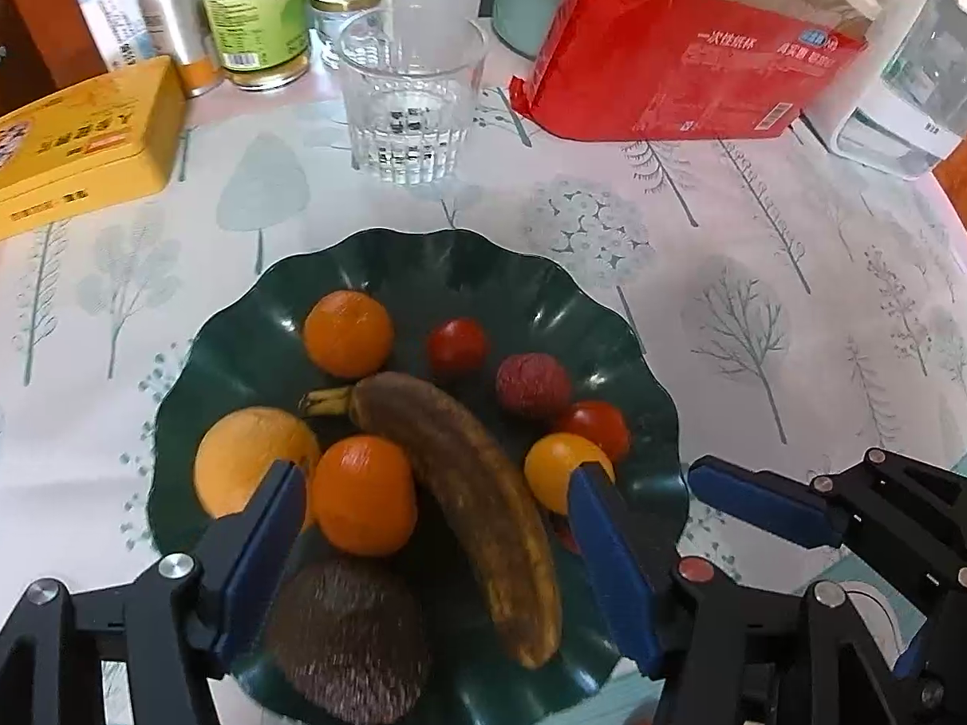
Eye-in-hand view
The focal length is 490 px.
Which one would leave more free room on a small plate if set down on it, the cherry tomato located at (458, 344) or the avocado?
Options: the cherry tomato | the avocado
the cherry tomato
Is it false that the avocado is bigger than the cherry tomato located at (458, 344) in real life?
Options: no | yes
no
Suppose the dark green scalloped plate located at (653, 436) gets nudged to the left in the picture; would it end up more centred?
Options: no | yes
yes
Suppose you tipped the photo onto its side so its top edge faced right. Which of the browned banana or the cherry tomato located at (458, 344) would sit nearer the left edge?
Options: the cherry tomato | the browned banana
the browned banana
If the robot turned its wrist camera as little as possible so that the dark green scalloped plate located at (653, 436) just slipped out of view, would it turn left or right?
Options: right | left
left
